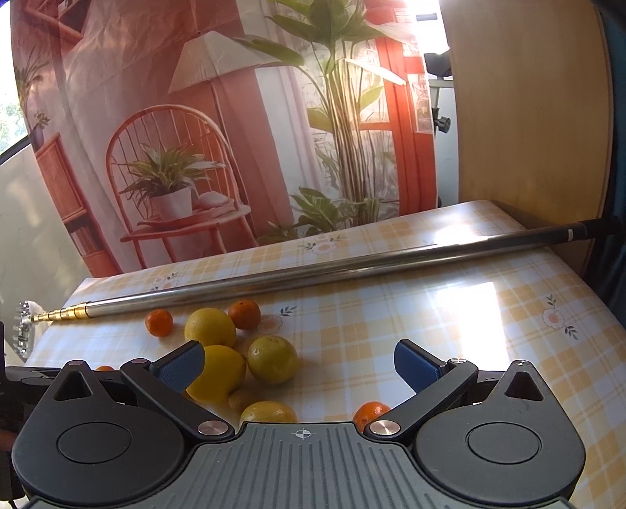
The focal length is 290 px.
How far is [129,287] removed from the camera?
0.525m

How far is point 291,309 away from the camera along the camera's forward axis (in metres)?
0.366

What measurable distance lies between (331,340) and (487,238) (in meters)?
0.253

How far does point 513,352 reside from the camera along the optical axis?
0.228 m

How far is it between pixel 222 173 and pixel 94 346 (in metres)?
0.548

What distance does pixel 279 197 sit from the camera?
30.88 inches

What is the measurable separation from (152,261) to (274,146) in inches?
22.94

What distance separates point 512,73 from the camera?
1.039ft

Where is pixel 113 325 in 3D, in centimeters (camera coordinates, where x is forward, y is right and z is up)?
(41.9, -31.6, -9.0)

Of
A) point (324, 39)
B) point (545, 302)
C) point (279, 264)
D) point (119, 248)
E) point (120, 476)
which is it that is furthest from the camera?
point (119, 248)

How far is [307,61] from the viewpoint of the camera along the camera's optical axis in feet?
1.825

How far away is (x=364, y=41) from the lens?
0.510 m

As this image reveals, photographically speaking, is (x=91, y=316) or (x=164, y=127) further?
(x=164, y=127)

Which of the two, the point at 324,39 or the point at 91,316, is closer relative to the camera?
the point at 91,316

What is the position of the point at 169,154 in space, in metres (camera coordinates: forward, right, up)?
(0.710, -0.361, 0.330)

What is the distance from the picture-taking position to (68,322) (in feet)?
1.510

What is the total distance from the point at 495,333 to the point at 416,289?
11.6 cm
